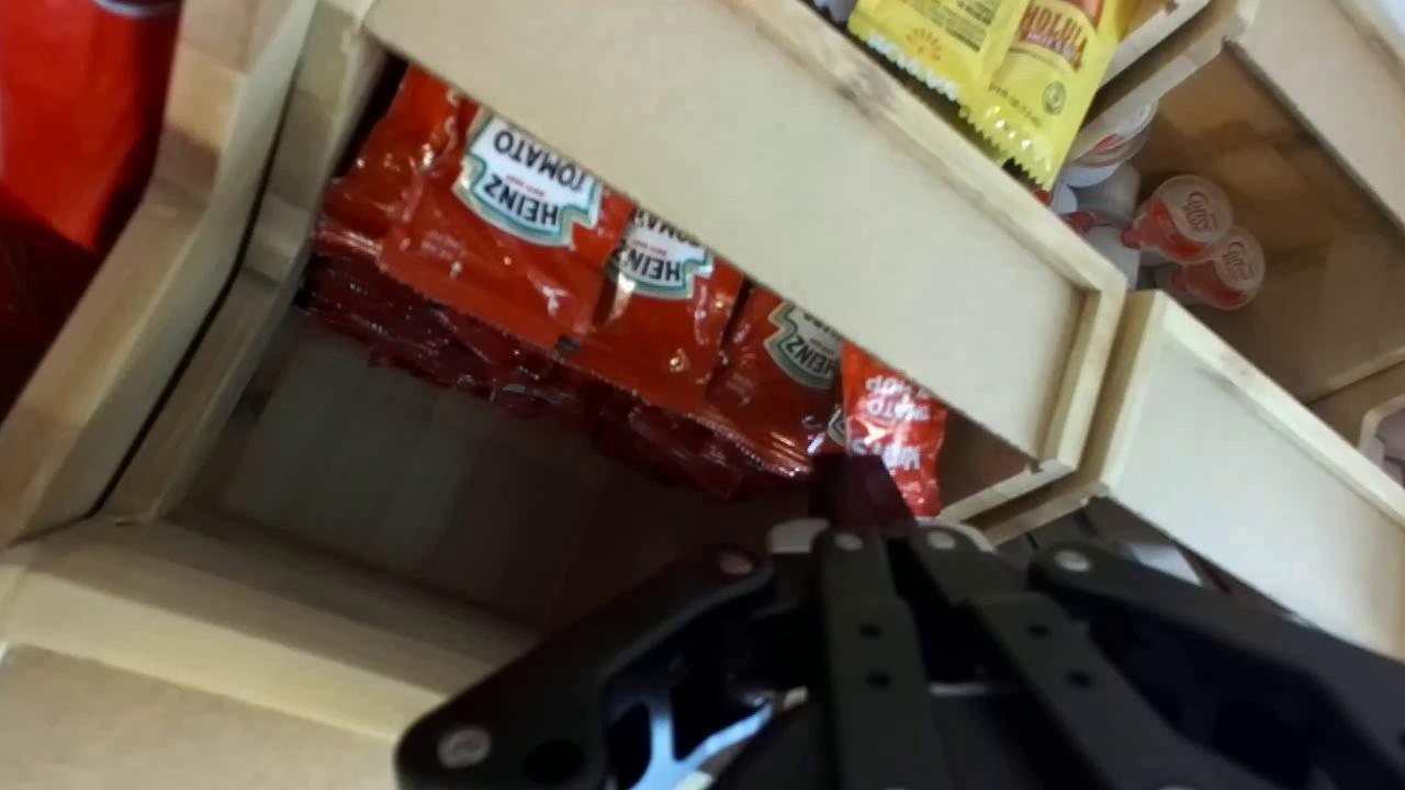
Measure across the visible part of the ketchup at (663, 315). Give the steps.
Physical size ≈ 2.3 cm
Edge pixels: (615, 293), (723, 343)
Size in the image = √((723 - 615)² + (343 - 293)²) = 119 px
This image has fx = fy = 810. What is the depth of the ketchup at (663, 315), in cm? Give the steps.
Distance from the camera = focal length · physical size / size in the image = 810 · 2.3 / 119 = 15.7 cm
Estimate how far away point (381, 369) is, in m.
0.25
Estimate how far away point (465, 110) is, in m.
0.12
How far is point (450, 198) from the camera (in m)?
0.13
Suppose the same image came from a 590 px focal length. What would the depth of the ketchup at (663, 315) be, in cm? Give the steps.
Distance from the camera = focal length · physical size / size in the image = 590 · 2.3 / 119 = 11.4 cm
